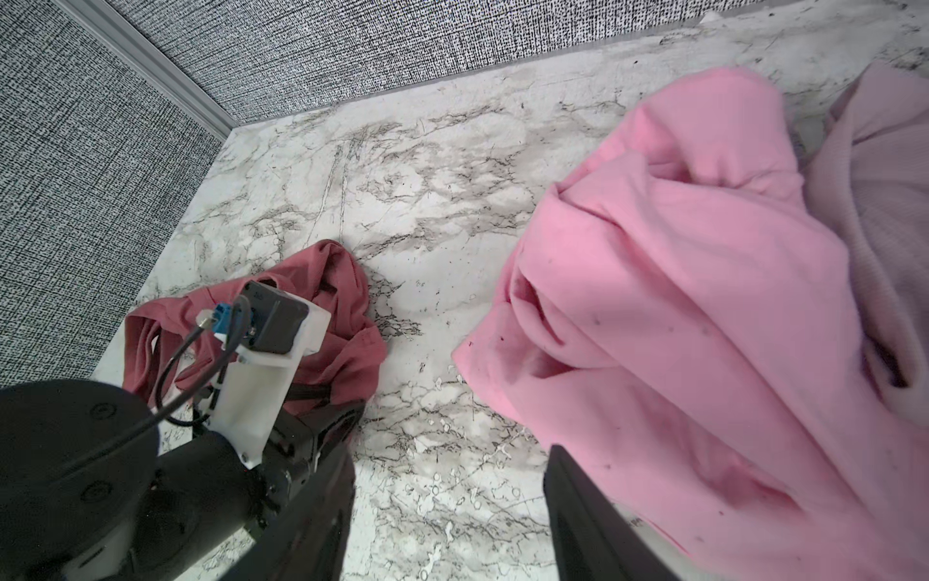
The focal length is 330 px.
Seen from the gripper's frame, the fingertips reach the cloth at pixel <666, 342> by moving 9.6 centimetres right, 0.0 centimetres up and 5.4 centimetres forward.
